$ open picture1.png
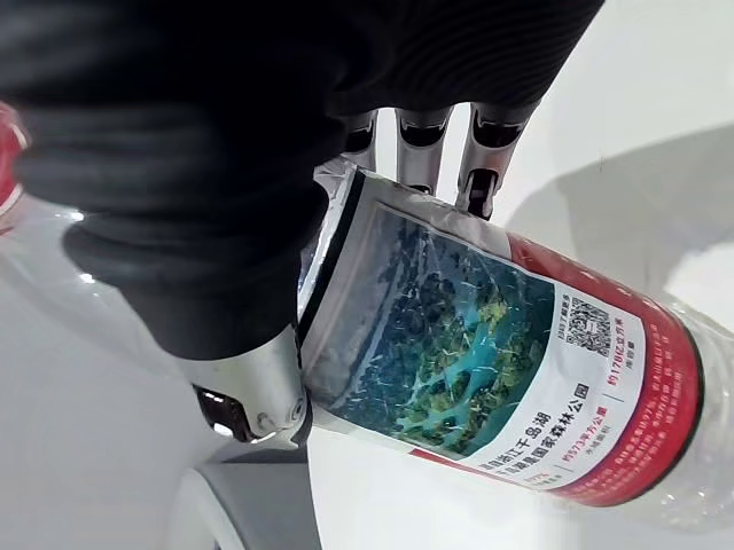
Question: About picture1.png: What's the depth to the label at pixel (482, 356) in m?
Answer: 0.087

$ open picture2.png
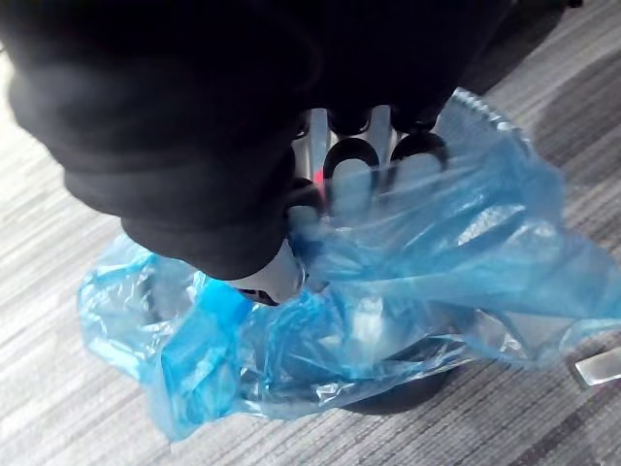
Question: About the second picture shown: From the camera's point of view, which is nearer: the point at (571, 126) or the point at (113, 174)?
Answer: point at (113, 174)

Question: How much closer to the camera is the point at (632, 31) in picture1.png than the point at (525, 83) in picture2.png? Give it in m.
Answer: 0.370

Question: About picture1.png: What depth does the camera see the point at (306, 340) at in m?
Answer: 0.083

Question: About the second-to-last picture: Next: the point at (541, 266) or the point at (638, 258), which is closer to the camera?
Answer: point at (541, 266)

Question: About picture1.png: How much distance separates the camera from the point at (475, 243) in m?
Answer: 0.091

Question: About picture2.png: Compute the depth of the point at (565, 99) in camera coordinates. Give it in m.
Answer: 0.475

